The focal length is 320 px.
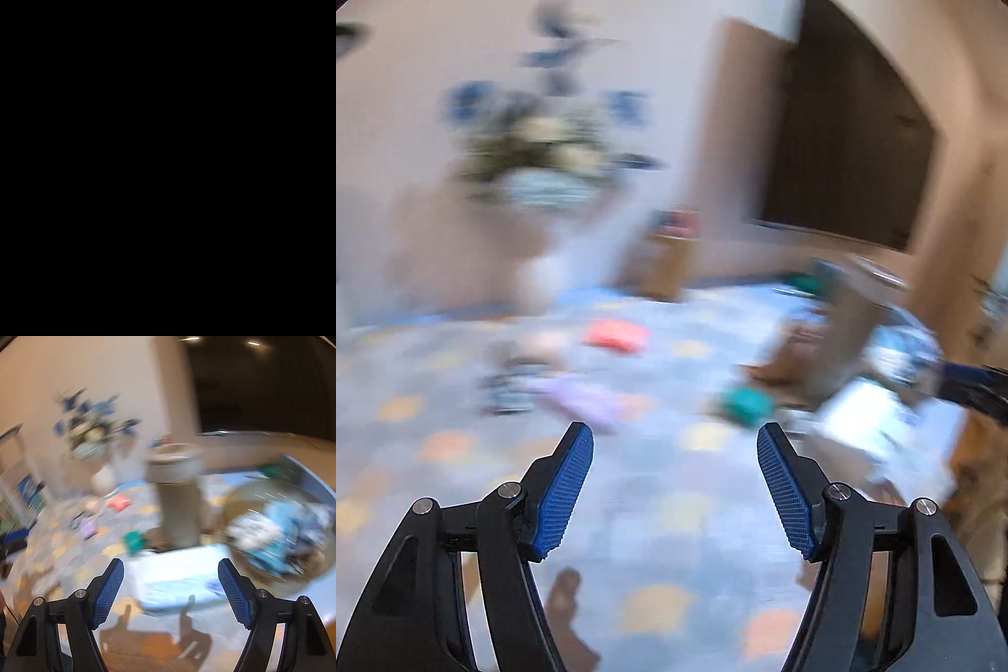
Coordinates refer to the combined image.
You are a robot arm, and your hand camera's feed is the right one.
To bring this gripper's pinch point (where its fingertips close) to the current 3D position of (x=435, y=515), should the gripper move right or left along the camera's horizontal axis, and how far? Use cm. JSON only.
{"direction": "left", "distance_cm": 6.2}

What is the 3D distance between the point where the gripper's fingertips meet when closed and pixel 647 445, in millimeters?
181

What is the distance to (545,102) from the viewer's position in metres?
0.312

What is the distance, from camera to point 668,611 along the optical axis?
16.7cm

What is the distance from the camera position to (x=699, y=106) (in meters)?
0.425

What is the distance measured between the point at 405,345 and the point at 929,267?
241.9 cm

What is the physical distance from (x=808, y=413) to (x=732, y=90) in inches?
20.80

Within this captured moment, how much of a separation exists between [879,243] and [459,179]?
3.322ft

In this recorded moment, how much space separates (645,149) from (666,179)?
69 millimetres

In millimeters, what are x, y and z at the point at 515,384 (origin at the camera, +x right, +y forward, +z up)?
(-175, 323, -54)

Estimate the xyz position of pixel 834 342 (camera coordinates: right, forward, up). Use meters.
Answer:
(0.176, 0.313, -0.006)

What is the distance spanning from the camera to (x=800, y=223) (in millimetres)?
558

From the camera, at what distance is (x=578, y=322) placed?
43.8 centimetres

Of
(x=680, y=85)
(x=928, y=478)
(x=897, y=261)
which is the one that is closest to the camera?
(x=928, y=478)

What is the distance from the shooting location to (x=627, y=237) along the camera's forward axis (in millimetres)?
518

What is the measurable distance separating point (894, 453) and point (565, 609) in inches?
13.18

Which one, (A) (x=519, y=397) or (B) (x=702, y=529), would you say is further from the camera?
(A) (x=519, y=397)

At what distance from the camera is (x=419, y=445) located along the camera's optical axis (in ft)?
0.744

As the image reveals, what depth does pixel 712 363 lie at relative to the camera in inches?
16.44

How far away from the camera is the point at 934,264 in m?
1.583

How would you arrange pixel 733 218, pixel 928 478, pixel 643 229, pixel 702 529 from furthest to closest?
1. pixel 733 218
2. pixel 643 229
3. pixel 928 478
4. pixel 702 529

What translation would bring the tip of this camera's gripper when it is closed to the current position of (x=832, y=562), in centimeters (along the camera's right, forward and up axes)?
(3.4, -8.1, -0.9)

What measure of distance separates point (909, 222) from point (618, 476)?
1154 mm

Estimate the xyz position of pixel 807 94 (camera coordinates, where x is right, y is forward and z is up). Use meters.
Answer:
(0.230, 0.394, 0.416)

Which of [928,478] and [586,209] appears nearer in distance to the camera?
[928,478]

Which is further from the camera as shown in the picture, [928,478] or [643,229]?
[643,229]

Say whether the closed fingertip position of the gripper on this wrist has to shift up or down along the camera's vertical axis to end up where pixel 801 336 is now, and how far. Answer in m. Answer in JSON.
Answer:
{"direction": "up", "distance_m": 0.039}
